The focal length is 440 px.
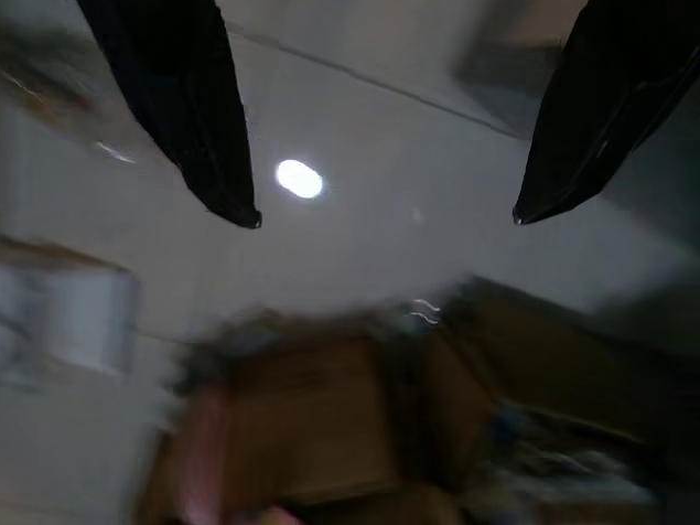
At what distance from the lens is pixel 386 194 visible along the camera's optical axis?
838 millimetres

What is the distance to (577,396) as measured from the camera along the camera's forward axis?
77.7cm

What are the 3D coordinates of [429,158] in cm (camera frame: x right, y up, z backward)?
(14.9, 19.6, -82.4)

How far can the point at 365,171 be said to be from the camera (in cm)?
82.1

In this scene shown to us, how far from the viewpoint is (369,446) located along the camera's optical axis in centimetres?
77.8

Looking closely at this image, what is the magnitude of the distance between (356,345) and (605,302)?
55.2 cm

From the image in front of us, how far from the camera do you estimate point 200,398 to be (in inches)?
33.29

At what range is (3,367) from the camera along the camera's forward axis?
2.994 feet

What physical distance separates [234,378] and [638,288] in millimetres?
884

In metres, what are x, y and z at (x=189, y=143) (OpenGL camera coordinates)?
(-0.029, 0.021, -0.078)

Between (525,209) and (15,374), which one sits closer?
(525,209)

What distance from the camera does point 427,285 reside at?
2.979 ft

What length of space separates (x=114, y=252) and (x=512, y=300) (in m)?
0.816

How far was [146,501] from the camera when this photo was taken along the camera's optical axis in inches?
32.77

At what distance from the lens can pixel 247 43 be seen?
2.259 feet

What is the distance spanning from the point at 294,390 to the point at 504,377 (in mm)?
385

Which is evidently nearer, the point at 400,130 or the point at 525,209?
the point at 525,209

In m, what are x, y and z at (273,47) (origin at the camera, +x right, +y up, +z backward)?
(-0.122, 0.343, -0.701)

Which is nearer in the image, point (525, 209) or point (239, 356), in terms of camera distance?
point (525, 209)

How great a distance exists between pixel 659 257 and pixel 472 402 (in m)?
0.525

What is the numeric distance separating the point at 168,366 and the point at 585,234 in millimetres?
922
